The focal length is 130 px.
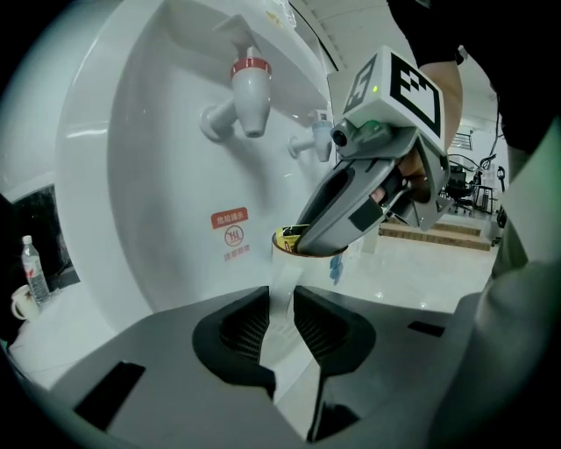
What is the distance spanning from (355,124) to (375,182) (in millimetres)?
66

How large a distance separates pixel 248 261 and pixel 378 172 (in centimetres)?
14.1

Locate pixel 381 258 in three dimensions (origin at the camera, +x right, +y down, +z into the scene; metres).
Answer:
(0.932, 0.326, 1.036)

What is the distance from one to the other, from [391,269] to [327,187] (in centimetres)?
119.0

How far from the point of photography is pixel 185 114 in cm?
6.9

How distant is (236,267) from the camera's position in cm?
12.7

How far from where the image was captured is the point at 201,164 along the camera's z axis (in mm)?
89

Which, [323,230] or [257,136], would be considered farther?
[323,230]

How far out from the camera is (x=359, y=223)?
3.58 inches

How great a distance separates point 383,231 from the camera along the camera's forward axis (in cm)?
156.8

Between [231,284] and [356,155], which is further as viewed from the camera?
[231,284]

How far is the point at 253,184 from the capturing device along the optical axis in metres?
0.132

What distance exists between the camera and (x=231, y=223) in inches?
4.67

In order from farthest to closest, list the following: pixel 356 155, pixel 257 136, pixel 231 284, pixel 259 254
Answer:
pixel 259 254
pixel 231 284
pixel 356 155
pixel 257 136

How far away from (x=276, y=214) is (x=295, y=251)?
0.060 m

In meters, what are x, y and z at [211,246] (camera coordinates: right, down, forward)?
(-0.060, 0.020, 0.105)

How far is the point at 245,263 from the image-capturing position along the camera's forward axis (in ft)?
0.446

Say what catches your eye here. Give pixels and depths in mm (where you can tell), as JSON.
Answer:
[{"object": "white water dispenser", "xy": [150, 175]}, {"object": "white paper cup", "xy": [282, 278]}, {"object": "red label", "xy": [230, 217], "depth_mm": 116}, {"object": "red band", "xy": [252, 64]}]
